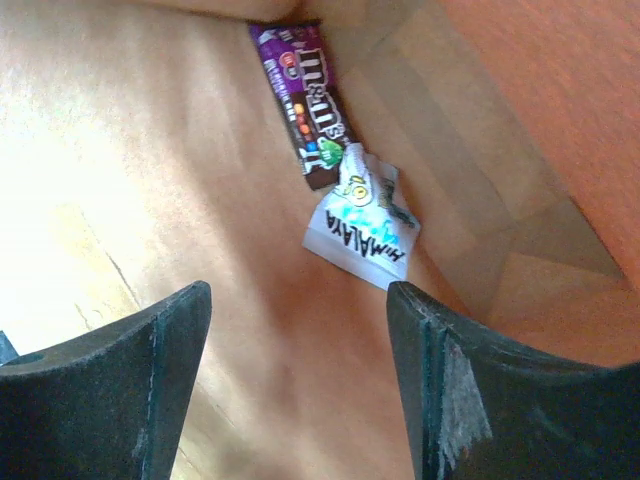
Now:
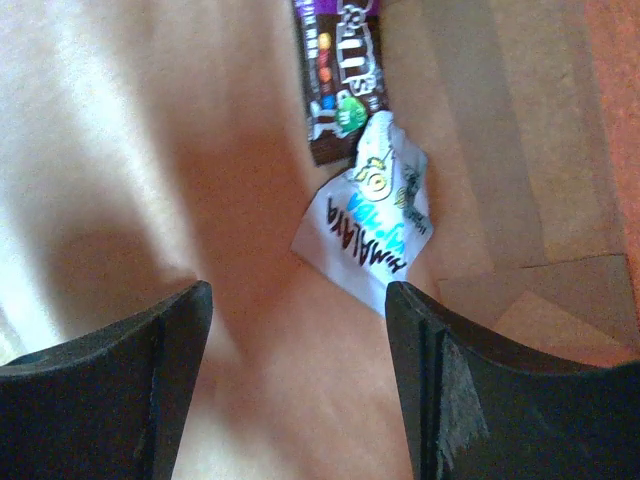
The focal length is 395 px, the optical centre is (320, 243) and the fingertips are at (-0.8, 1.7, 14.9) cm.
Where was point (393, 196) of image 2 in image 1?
[375, 200]
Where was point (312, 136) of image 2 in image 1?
[305, 171]
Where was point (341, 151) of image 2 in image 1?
[330, 178]
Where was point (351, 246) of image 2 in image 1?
[352, 243]
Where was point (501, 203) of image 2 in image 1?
[463, 187]
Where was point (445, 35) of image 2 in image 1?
[384, 84]
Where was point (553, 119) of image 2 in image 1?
[475, 115]
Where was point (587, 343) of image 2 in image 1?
[577, 282]
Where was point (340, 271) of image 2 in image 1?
[347, 261]
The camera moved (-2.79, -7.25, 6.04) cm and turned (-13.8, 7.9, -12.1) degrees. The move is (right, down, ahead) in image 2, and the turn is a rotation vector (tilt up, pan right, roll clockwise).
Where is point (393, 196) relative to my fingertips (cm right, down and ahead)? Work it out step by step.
Same point in image 1: (375, 200)
Lens distortion: small
Corrected for the turn = (375, 200) rotated by (13.8, -7.9, 12.1) degrees = (340, 108)
Disparity in y = 108 - 196 = -88 px
Pixels from centre = 108 - 243 = -135 px
Depth = (focal length * move down - pixels from centre * move ahead) / disparity = (395 * (-7.25) - (-135) * 6.04) / (-88) = (-2863.75 - (-815.4)) / (-88) = -2048.35 / (-88) = 23.3 cm
Right of the camera = (x - centre x) * depth / focal length = (393 - 320) * 23.3 / 395 = 4.3 cm
Down from the camera = (y - centre y) * depth / focal length = (196 - 243) * 23.3 / 395 = -2.8 cm
Offset = (right, down, depth) - fingertips = (4.3, -2.8, 23.3) - (-0.8, 1.7, 14.9) = (5.1, -4.5, 8.4) cm
Between the fingers? no
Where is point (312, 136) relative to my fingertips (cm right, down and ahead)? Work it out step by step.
Same point in image 1: (305, 171)
Lens distortion: small
Corrected for the turn = (305, 171) rotated by (13.8, -7.9, 12.1) degrees = (274, 57)
Disparity in y = 57 - 136 = -79 px
Pixels from centre = 57 - 243 = -186 px
Depth = (focal length * move down - pixels from centre * move ahead) / disparity = (395 * (-7.25) - (-186) * 6.04) / (-79) = (-2863.75 - (-1123.44)) / (-79) = -1740.31 / (-79) = 22.0 cm
Right of the camera = (x - centre x) * depth / focal length = (312 - 320) * 22.0 / 395 = -0.4 cm
Down from the camera = (y - centre y) * depth / focal length = (136 - 243) * 22.0 / 395 = -6.0 cm
Offset = (right, down, depth) - fingertips = (-0.4, -6.0, 22.0) - (-0.8, 1.7, 14.9) = (0.4, -7.7, 7.1) cm
Between the fingers? no
